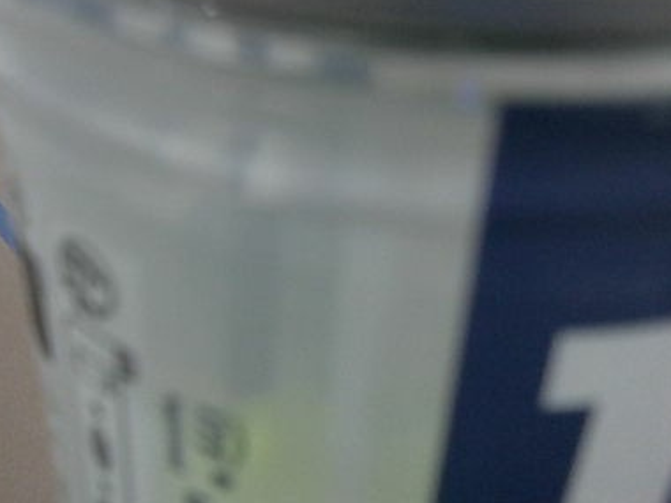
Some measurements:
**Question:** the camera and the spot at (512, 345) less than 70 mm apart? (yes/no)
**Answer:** no

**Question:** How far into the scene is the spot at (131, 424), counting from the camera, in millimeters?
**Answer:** 139 mm

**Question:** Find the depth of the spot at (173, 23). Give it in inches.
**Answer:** 4.7 in

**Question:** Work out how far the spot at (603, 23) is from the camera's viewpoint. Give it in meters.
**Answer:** 0.128 m

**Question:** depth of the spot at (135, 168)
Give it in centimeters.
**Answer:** 12.4 cm

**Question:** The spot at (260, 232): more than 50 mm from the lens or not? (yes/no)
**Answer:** yes

